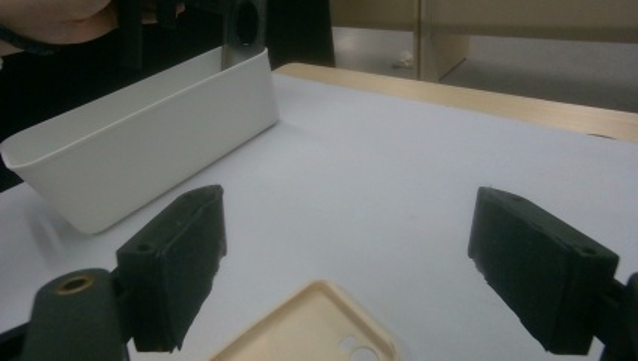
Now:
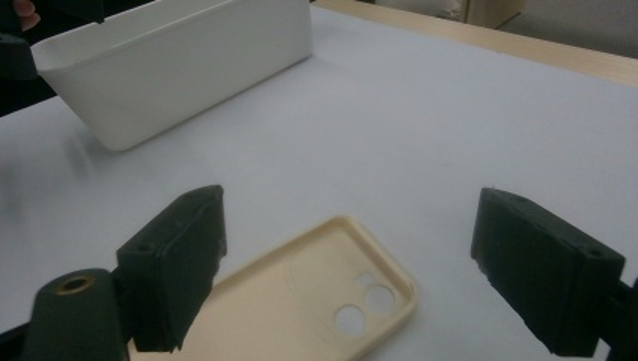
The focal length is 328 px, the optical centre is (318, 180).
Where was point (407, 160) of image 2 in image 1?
[376, 216]
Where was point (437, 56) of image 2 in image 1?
[393, 113]
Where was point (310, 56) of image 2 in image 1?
[278, 122]
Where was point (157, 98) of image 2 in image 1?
[131, 178]
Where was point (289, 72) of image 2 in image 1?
[259, 139]
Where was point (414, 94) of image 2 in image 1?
[377, 151]
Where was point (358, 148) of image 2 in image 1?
[330, 208]
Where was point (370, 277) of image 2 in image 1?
[353, 340]
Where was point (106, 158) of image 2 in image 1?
[79, 242]
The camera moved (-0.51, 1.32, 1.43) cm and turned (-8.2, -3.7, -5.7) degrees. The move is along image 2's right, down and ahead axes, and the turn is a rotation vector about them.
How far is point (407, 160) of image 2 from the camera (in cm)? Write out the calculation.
Same point in image 1: (376, 216)
Lens distortion: small
With the camera's turn undone = (376, 216) rotated by (8.2, 3.7, 5.7) degrees = (396, 176)
Shift in y = 176 - 160 = 16 px
Pixels from centre = 176 - 180 = -4 px
Depth = (focal length * move down - pixels from centre * move ahead) / shift = (328 * 1.32 - (-4) * 1.43) / 16 = (432.96 - (-5.72)) / 16 = 438.68 / 16 = 27.4 cm
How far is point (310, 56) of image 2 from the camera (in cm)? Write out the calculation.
Same point in image 1: (278, 122)
Lens distortion: small
With the camera's turn undone = (278, 122) rotated by (8.2, 3.7, 5.7) degrees = (307, 70)
Shift in y = 70 - 56 = 14 px
Pixels from centre = 70 - 180 = -110 px
Depth = (focal length * move down - pixels from centre * move ahead) / shift = (328 * 1.32 - (-110) * 1.43) / 14 = (432.96 - (-157.3)) / 14 = 590.26 / 14 = 42.2 cm
